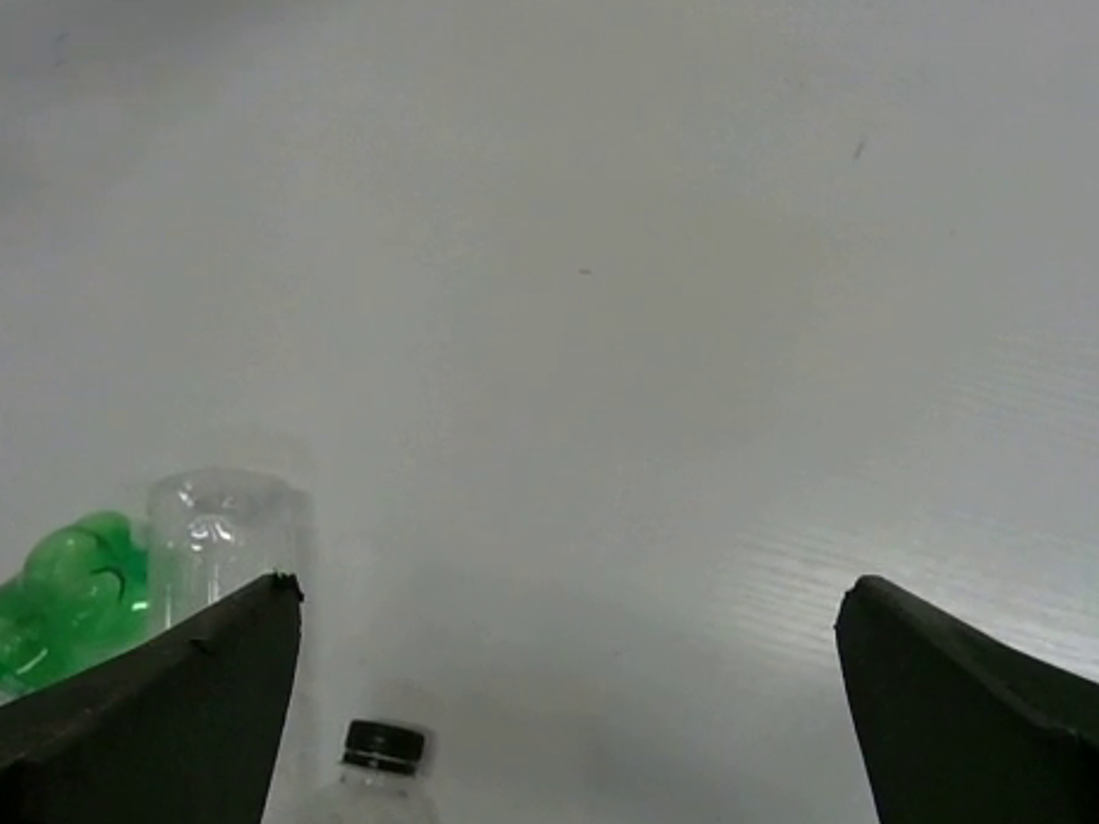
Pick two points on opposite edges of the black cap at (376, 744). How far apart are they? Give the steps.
True span ≈ 3.2 cm
Opposite edges: (345, 739), (423, 754)
Span in pixels = √((423 − 345)² + (754 − 739)²) = 79 px
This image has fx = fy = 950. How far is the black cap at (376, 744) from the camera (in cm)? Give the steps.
Depth = focal length × true span ÷ span in pixels = 950 × 3.2 ÷ 79 = 38.5 cm
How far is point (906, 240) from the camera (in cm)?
40.2
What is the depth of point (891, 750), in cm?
12.5
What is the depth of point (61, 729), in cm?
8.5
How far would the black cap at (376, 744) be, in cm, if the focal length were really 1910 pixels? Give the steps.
Depth = focal length × true span ÷ span in pixels = 1910 × 3.2 ÷ 79 = 77.4 cm
